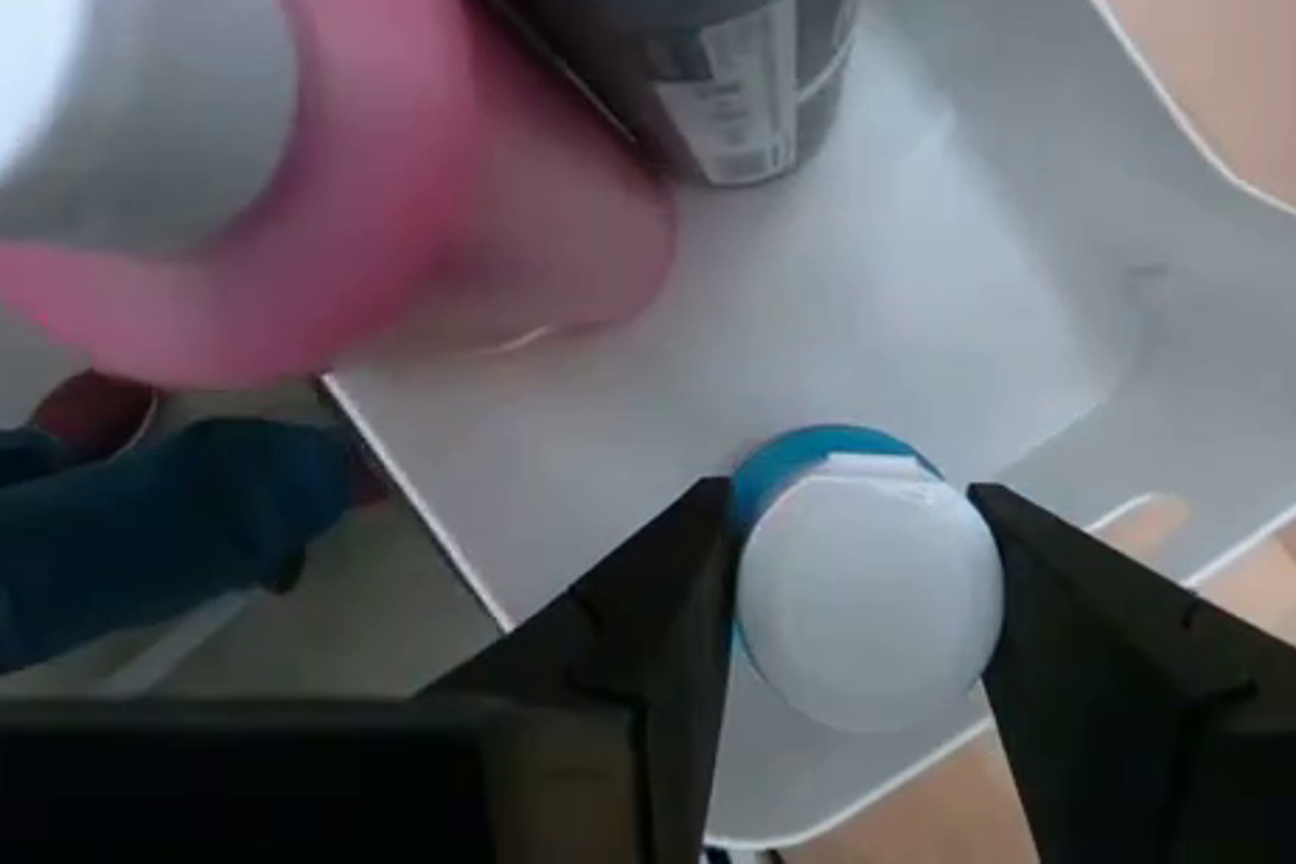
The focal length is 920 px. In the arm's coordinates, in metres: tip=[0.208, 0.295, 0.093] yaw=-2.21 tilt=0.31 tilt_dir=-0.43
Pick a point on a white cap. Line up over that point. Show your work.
White cap: pixel (868, 598)
Where the gripper would land: (856, 519)
Offset right in the picture ≈ 0.001 m
Offset up in the picture ≈ -0.003 m
Picture right, in the arm's axes = (cos(yaw), sin(yaw)) = (cos(-2.21), sin(-2.21)) = (-0.597, -0.803)
Picture up, in the arm's axes = (-sin(yaw), cos(yaw)) = (0.803, -0.597)
Move = offset right * picture right + offset up * picture up = 0.001 * (-0.597, -0.803) + (-0.003) * (0.803, -0.597) = (-0.003, 0.001) m
New position = tip + move = (0.208, 0.295) + (-0.003, 0.001) = (0.205, 0.296) m
Distance to move = sqrt((-0.003)^2 + 0.001^2) = 0.003 m
Already lined up (within 0.02 m)? 0.003 < 0.02, so yes
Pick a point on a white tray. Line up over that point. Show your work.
White tray: pixel (1019, 290)
Where the gripper would land: (856, 519)
Offset right in the picture ≈ 0.040 m
Offset up in the picture ≈ 0.030 m
Picture right, in the arm's axes = (cos(yaw), sin(yaw)) = (cos(-2.21), sin(-2.21)) = (-0.597, -0.803)
Picture up, in the arm's axes = (-sin(yaw), cos(yaw)) = (0.803, -0.597)
Move = offset right * picture right + offset up * picture up = 0.040 * (-0.597, -0.803) + 0.030 * (0.803, -0.597) = (0.000, -0.050) m
New position = tip + move = (0.208, 0.295) + (0.000, -0.050) = (0.208, 0.245) m
Distance to move = sqrt(0.000^2 + (-0.050)^2) = 0.050 m
Already lined up (within 0.02 m)? 0.050 >= 0.02, so no
